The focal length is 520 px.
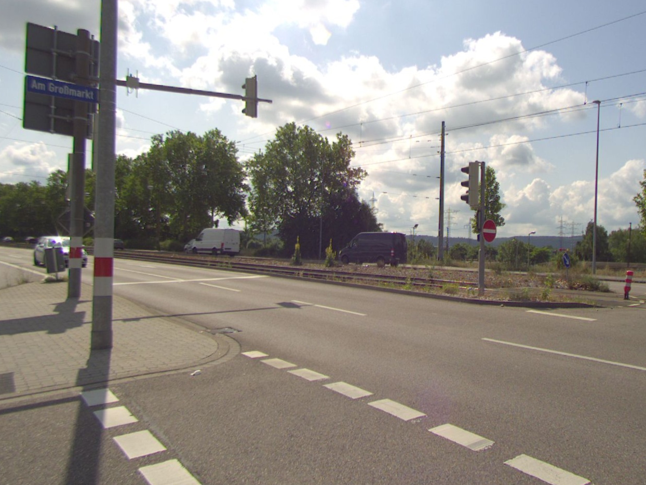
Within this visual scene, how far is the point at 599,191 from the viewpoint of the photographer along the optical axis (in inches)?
1369

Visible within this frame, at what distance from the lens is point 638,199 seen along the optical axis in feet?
111

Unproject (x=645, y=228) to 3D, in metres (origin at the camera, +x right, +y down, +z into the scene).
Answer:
(24.67, -0.98, 33.70)

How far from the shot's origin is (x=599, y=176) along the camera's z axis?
3477 centimetres

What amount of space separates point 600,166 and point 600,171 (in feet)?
1.17

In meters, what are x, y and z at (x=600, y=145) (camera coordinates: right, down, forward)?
(21.89, -6.76, 34.79)

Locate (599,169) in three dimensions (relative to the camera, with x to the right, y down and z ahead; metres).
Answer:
(21.87, -5.05, 34.84)

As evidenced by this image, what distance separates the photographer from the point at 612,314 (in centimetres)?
979

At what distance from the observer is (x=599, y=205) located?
114 feet

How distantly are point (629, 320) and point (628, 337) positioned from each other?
1914 millimetres

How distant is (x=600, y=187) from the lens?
3477 centimetres

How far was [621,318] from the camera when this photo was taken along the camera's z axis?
923cm

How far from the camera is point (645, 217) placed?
1326 inches

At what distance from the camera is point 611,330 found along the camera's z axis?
794 cm
